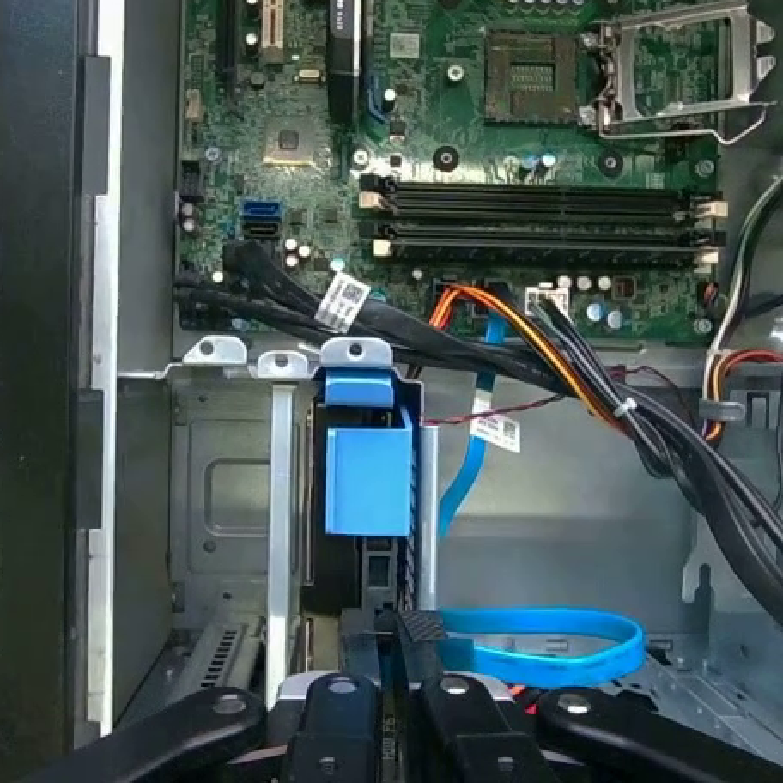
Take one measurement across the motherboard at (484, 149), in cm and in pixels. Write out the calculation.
True size ≈ 24.1 cm
Edge pixels: (183, 146), (717, 152)
Size in pixels = √((717 - 183)² + (152 - 146)²) = 534 px
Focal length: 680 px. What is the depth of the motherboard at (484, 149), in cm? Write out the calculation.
Distance = focal length × true size / size in pixels = 680 × 24.1 / 534 = 30.7 cm
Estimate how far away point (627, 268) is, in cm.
30.5
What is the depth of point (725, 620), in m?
0.300
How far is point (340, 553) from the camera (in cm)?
16.9
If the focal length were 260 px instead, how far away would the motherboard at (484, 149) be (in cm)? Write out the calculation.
Distance = focal length × true size / size in pixels = 260 × 24.1 / 534 = 11.7 cm
